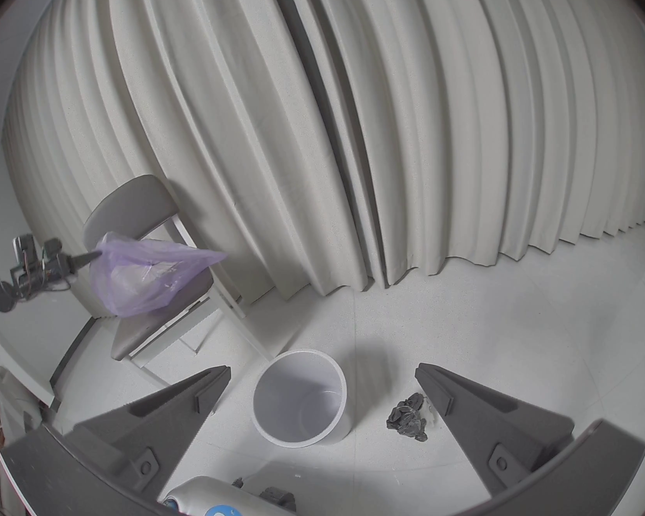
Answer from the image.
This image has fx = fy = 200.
distance from the spot at column 150, row 197 to the spot at column 168, row 123, in m? Format: JSON
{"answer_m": 0.298}
How far from the camera would you say the spot at column 196, row 148 is, in m? Format: JSON
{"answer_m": 0.681}
Range to the spot at column 210, row 125, in m? Format: JSON
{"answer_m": 0.565}
